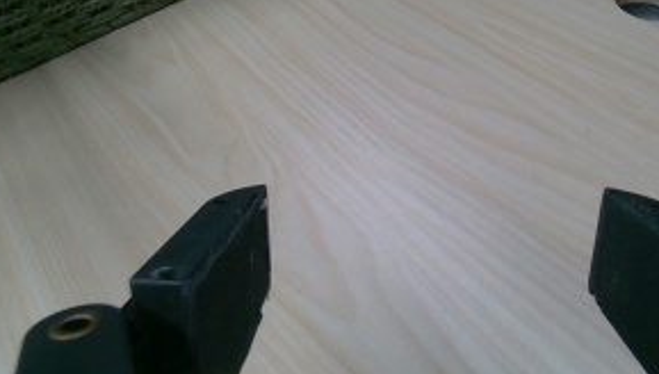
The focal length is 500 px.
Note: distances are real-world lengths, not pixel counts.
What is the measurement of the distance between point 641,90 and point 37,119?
1.137 feet

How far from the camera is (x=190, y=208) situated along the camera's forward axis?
0.251m

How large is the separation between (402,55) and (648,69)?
14.1 cm

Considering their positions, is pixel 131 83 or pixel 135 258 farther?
pixel 131 83

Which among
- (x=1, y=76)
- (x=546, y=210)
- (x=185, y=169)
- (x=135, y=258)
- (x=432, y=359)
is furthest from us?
(x=1, y=76)

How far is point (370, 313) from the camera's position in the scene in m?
0.203

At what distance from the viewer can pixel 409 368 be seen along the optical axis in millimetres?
187

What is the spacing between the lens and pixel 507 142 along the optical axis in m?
0.245

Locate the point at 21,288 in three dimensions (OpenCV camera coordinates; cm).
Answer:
(-13.7, 4.6, 23.8)

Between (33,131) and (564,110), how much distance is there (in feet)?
0.985

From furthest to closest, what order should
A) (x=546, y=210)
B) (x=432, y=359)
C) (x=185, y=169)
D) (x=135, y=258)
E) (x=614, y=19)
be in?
(x=614, y=19), (x=185, y=169), (x=135, y=258), (x=546, y=210), (x=432, y=359)

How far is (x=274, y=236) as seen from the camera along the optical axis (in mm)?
233

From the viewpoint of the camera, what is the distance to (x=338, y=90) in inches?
11.31

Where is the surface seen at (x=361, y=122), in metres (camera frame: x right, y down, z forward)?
(0.018, -0.035, 0.269)

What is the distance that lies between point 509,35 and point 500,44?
0.035 feet

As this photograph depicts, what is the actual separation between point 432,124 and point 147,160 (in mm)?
153

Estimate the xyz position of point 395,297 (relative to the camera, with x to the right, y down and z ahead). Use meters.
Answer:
(0.028, 0.046, 0.205)

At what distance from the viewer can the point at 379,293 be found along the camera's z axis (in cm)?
20.7

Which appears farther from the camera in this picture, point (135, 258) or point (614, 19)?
point (614, 19)

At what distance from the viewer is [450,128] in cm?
25.7

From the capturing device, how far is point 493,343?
187mm

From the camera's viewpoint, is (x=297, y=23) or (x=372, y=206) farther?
(x=297, y=23)

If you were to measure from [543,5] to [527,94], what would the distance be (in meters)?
0.087
